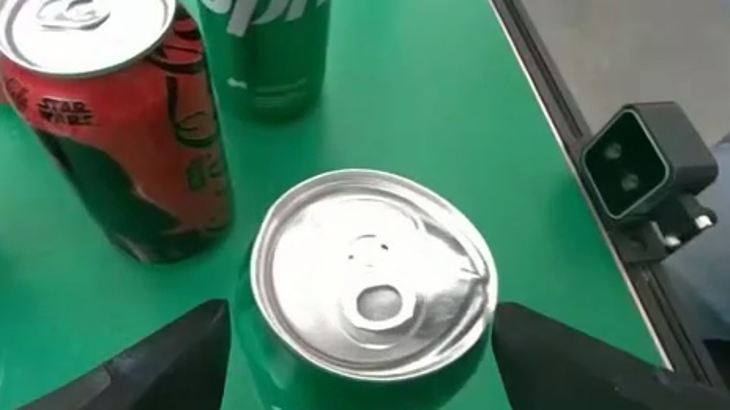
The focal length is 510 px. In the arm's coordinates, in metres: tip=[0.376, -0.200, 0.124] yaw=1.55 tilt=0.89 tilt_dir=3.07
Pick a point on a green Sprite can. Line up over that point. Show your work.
Green Sprite can: pixel (371, 300)
Spot straight below the gripper: (363, 322)
Gap right in the picture ≈ 0.001 m
Gap up in the picture ≈ 0.004 m
Picture right, in the arm's axes = (cos(yaw), sin(yaw)) = (cos(1.55), sin(1.55)) = (0.021, 1.000)
Picture up, in the arm's axes = (-sin(yaw), cos(yaw)) = (-1.000, 0.021)
Move = gap right × picture right + gap up × picture up = 0.001 × (0.021, 1.000) + 0.004 × (-1.000, 0.021) = (-0.004, 0.001) m
New position = tip + move = (0.376, -0.200) + (-0.004, 0.001) = (0.372, -0.199) m
Length of the move = √((-0.004)² + 0.001²) = 0.004 m
Lined up to begin with (within 0.02 m)? 0.004 < 0.02, so yes
